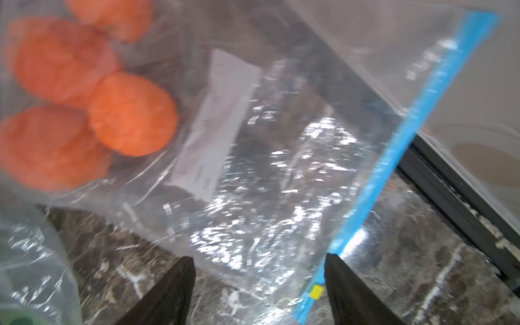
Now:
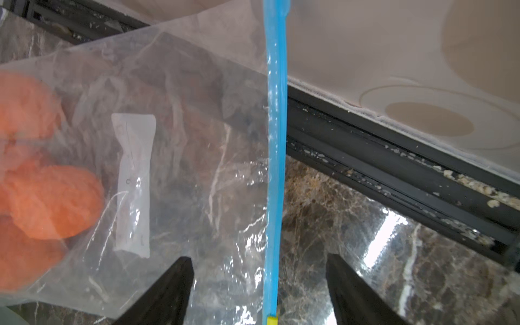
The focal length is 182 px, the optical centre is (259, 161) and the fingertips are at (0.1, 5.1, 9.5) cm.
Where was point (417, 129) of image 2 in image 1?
[466, 170]
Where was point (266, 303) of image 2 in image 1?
[317, 273]
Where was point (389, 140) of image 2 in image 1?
[441, 170]
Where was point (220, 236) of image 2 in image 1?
[287, 204]
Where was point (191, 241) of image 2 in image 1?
[256, 200]
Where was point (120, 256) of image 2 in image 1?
[170, 192]
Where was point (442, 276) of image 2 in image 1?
[465, 287]
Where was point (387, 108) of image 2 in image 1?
[456, 145]
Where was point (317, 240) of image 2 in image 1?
[377, 232]
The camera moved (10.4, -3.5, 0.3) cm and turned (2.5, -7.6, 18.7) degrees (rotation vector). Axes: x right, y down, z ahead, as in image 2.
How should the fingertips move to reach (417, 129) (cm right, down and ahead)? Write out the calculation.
In image 1: (466, 170)
Lens distortion: small
Without the rotation = (466, 170) rotated by (-2.5, 7.6, -18.7) degrees = (521, 97)
Disparity in x = 521 - 417 = 104 px
Pixels from centre = 521 - 259 = 262 px
Depth = (focal length × move right - pixels from centre × move ahead) / disparity = (182 × 10.4 - 262 × 0.3) / 104 = (1892.8 - 78.6) / 104 = 1814.2 / 104 = 17.4 cm
Right of the camera ≈ 15.2 cm
Down from the camera ≈ -2.8 cm
Offset = (right, down, depth) - fingertips = (15.2, -2.8, 17.4) - (0.1, 5.1, 9.5) = (15.1, -7.9, 7.9) cm
Would the fingertips close on that exact spot? no
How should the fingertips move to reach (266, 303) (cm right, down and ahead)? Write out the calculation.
In image 1: (317, 273)
Lens distortion: small
Without the rotation = (317, 273) rotated by (-2.5, 7.6, -18.7) degrees = (385, 261)
Disparity in x = 385 - 266 = 119 px
Pixels from centre = 385 - 259 = 126 px
Depth = (focal length × move right - pixels from centre × move ahead) / disparity = (182 × 10.4 - 126 × 0.3) / 119 = (1892.8 - 37.8) / 119 = 1855 / 119 = 15.6 cm
Right of the camera ≈ 0.6 cm
Down from the camera ≈ 11.4 cm
Offset = (right, down, depth) - fingertips = (0.6, 11.4, 15.6) - (0.1, 5.1, 9.5) = (0.5, 6.3, 6.1) cm
Would the fingertips close on that exact spot? no
